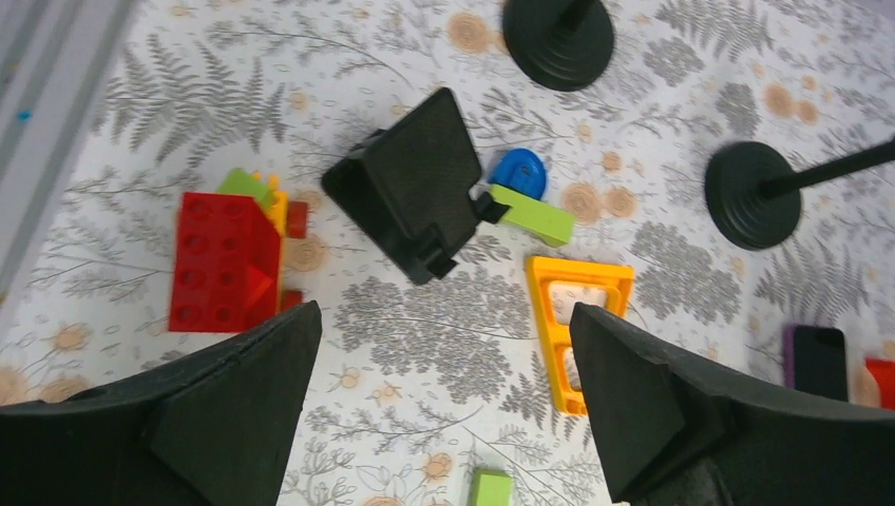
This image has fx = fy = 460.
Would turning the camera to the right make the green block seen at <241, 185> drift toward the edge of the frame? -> yes
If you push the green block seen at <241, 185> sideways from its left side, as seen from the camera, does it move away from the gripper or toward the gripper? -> toward the gripper
